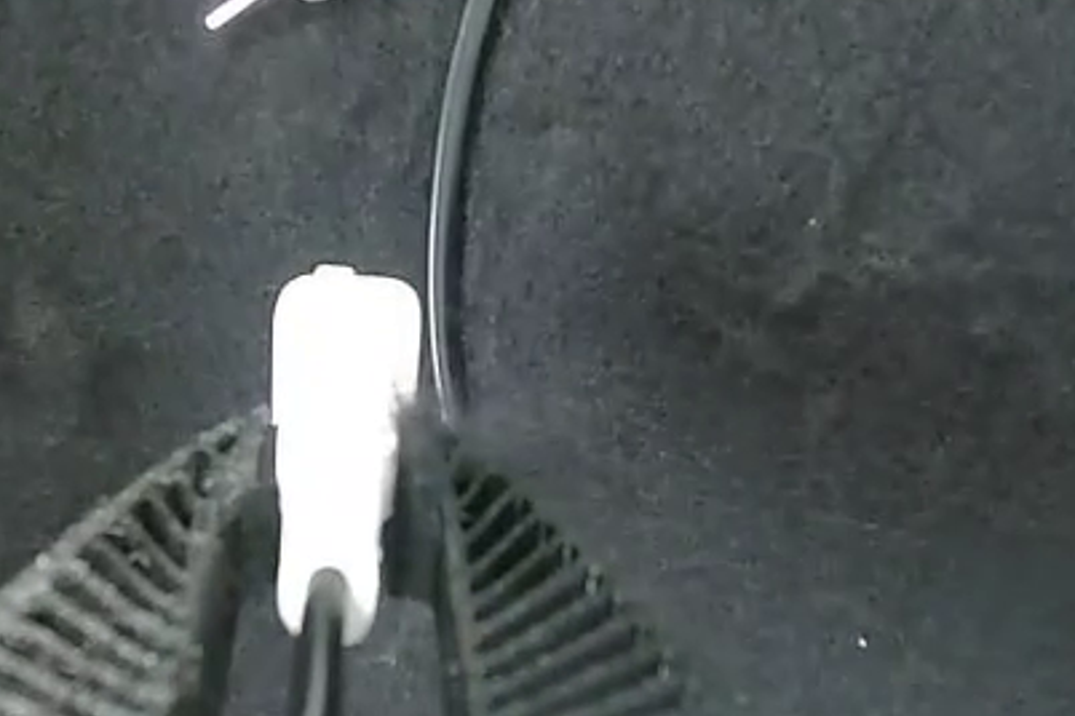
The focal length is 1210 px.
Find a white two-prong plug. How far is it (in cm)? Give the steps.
Location: (343, 423)
Edge pixels: (277, 450), (397, 459)
Apparent span = √((397 - 277)² + (459 - 450)²) = 120 px
Real span ≈ 1.2 cm
Depth = focal length · real span / apparent span = 1210 · 1.2 / 120 = 12.1 cm
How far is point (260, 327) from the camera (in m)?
0.19
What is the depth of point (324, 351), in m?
0.12
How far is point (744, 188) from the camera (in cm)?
17.5
